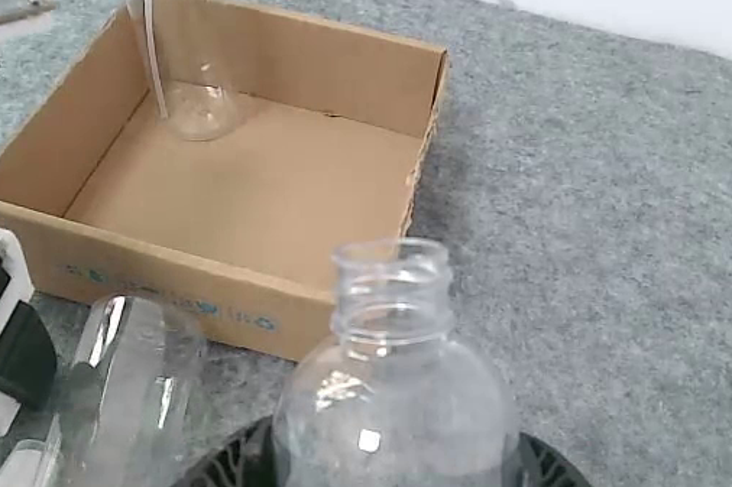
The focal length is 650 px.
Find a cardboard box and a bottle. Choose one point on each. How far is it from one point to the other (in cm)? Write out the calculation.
Cardboard box: at (224, 226), depth ≈ 32.0 cm
Bottle: at (395, 419), depth ≈ 11.5 cm
Gap in the image plane ≈ 10.6 cm
Depth gap = 32.0 - 11.5 = 20.5 cm
Straight-line distance = sqrt(gap in the image plane^2 + depth gap^2) = sqrt(10.6^2 + 20.5^2) = 23.1 cm
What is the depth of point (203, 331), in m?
0.275
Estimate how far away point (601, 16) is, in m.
0.421
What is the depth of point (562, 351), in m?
0.297
